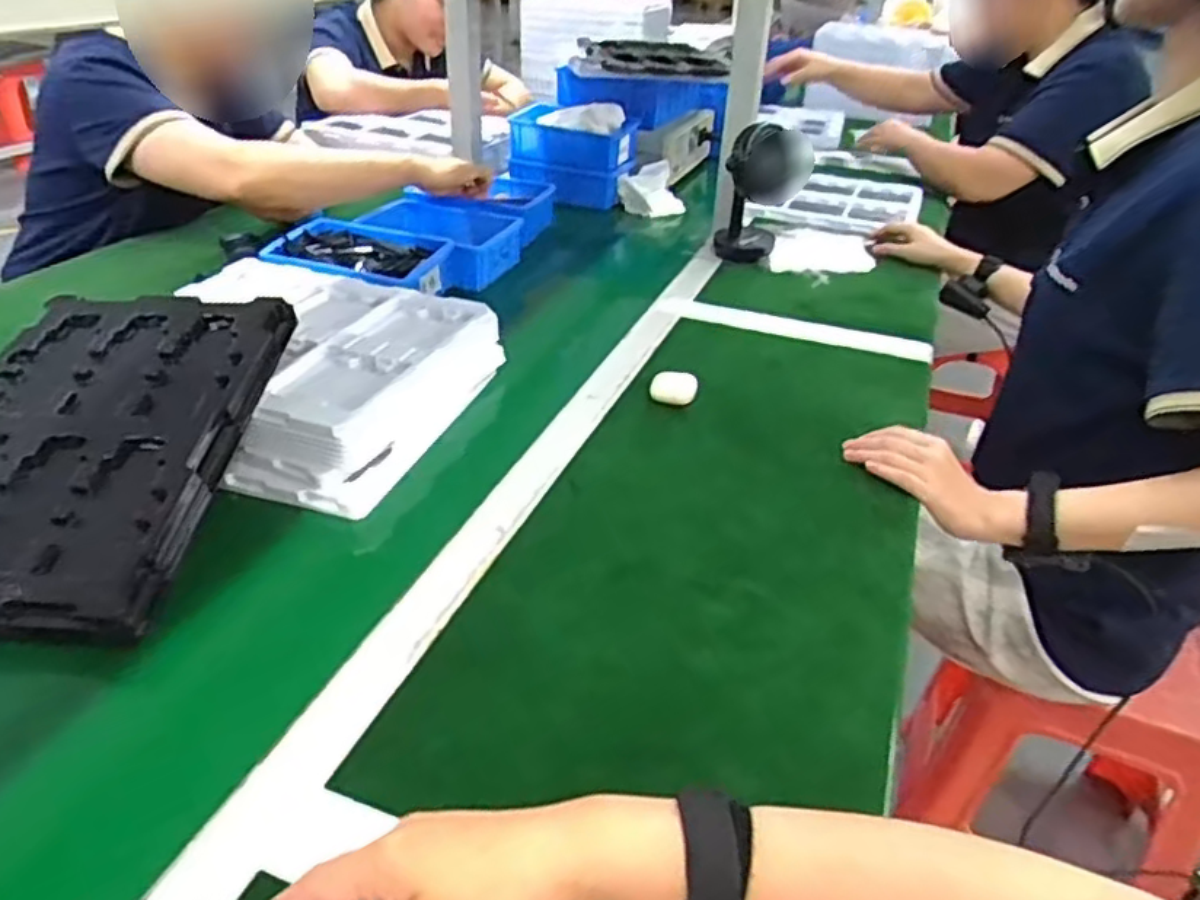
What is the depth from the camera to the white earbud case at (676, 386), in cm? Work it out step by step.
Opposite edges: (648, 388), (698, 388)
Real span across the view ≈ 5.1 cm
Span in pixels = 698 - 648 = 50 px
Focal length ≈ 830 px
Depth = focal length * real span / span in pixels = 830 * 5.1 / 50 = 84.7 cm
